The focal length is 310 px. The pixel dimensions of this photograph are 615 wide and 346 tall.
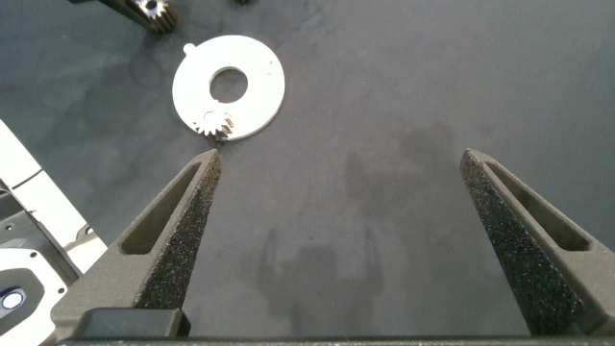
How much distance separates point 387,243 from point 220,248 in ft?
0.605

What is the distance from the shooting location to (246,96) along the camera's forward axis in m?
0.376

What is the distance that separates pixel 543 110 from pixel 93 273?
44.7cm

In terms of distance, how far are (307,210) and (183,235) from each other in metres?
0.265

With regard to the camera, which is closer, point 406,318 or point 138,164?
point 406,318

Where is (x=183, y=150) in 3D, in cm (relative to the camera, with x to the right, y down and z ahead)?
(-15.4, -2.8, 37.2)

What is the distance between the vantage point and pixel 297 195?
35.5 centimetres

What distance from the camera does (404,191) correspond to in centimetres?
35.1

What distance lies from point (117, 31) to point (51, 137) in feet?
0.531

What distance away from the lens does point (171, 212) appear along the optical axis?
9.4 centimetres

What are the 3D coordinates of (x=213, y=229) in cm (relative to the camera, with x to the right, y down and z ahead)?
(-11.0, 6.3, 35.1)

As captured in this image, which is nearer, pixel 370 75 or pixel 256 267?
pixel 256 267

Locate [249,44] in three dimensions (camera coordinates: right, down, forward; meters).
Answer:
(-0.078, -0.161, 0.389)

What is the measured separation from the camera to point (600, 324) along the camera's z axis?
65mm

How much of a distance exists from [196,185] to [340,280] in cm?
26.6

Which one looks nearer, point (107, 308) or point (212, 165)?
point (107, 308)

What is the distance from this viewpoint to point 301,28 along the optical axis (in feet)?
1.317

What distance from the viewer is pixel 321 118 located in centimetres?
37.4

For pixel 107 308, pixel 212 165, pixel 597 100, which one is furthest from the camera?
pixel 597 100

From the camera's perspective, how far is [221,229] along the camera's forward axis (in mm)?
351

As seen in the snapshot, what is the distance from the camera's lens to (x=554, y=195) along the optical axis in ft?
1.127

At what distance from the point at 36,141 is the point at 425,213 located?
18.75 inches

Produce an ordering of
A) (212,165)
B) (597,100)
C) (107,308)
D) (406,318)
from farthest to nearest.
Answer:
(597,100), (406,318), (212,165), (107,308)
